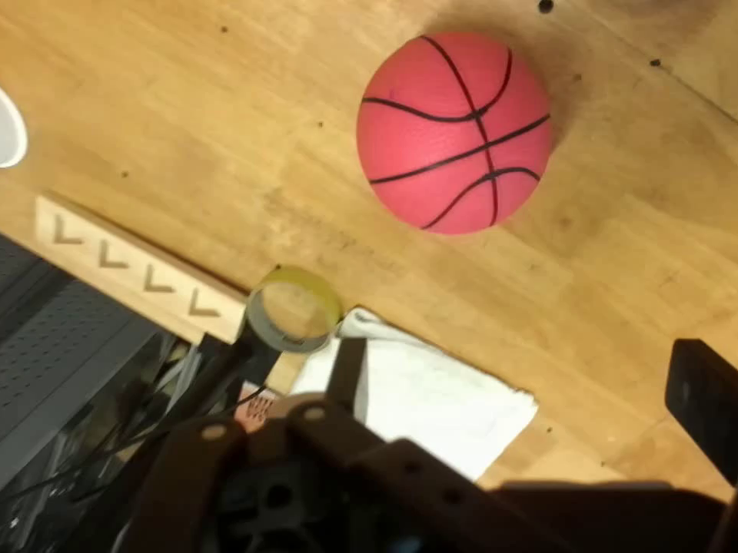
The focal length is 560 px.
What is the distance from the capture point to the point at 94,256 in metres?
0.568

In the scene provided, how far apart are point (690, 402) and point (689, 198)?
28.8cm

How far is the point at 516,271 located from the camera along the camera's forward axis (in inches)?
17.68

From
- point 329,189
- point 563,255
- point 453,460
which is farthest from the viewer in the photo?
point 453,460

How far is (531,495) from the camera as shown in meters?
0.093

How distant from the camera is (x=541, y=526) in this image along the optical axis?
0.243 feet

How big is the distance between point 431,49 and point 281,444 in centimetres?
25.5

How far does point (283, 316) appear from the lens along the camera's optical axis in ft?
1.797

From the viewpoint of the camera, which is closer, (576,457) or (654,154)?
(654,154)

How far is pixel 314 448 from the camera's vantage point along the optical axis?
0.105 metres

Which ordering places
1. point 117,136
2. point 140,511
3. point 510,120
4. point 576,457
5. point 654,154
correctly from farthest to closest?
point 576,457, point 117,136, point 654,154, point 510,120, point 140,511

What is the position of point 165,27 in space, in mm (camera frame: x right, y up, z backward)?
(-149, 184, -431)

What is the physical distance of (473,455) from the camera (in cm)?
56.6

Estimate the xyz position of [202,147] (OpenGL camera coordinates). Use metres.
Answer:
(-0.135, 0.106, -0.476)

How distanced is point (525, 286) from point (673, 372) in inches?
11.95

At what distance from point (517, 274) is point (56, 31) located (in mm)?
409

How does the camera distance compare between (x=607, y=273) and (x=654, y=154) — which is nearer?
(x=654, y=154)

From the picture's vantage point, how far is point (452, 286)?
1.559 feet

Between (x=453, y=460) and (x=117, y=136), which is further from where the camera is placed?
(x=453, y=460)

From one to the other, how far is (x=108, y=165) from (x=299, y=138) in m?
0.188

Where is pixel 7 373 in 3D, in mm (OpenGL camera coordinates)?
(-710, -192, -1175)

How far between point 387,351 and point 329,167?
7.03 inches

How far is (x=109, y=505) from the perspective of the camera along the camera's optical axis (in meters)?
0.397
